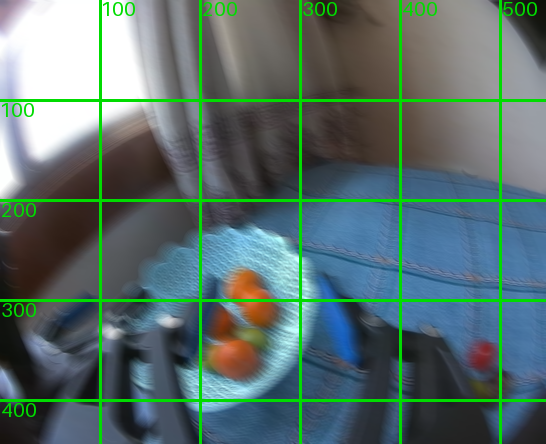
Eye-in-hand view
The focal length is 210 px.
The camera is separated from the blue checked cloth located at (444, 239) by 8.4 inches.
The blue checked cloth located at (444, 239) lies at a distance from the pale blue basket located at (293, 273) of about 8.4 inches.
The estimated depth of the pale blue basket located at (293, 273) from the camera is 8.3 inches.
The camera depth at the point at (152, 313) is 8.5 inches.
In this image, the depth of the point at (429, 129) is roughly 27.9 inches.
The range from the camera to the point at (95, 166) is 9.1 inches.
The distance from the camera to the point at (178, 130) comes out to 9.5 inches.
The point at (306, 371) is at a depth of 6.1 inches.
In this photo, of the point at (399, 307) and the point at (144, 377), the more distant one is the point at (399, 307).
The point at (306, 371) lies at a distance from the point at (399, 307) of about 4.4 inches.
